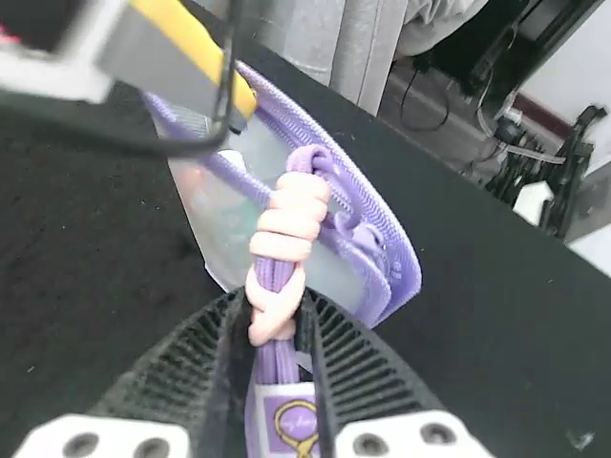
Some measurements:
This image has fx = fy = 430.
what depth is the spot at (427, 112) at ~63.0 inches
How much distance separates the camera from the spot at (515, 295)? ~15.4 inches
between the spot at (432, 426) and the spot at (80, 387) which is further from camera the spot at (80, 387)
Let me know the depth of the spot at (61, 263). ~12.1 inches
The spot at (35, 277) — depth? ~11.8 inches
Say whether the spot at (272, 250) is located less than 4 inches from the camera that shot this. Write 1 for yes and 0 for no. 0
What's the distance between the spot at (515, 295) and the spot at (427, 112)? ~52.5 inches
